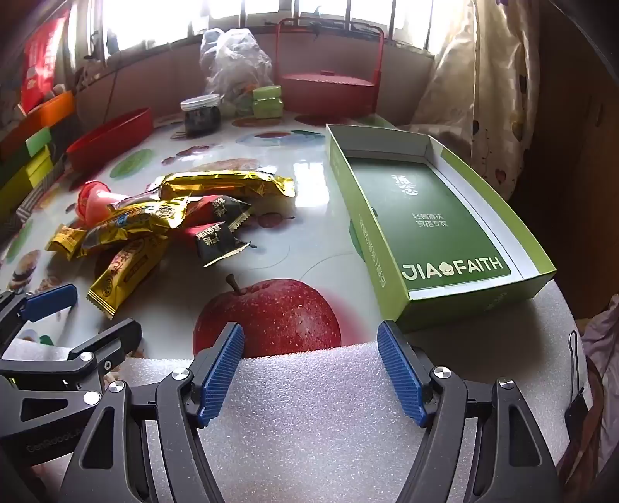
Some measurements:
**Is the point at x=187, y=226 nearer than 28 cm to the camera or not? (yes/no)**
Yes

**Point to the red handled basket.**
x=329, y=87

**Find the distance between the point at x=407, y=70 and the camera. In cm, please.**
50.0 cm

**What's the front-to-back distance from the point at x=200, y=349 to the open green box located at x=437, y=228, relative to the camera in cm?**
6.4 cm

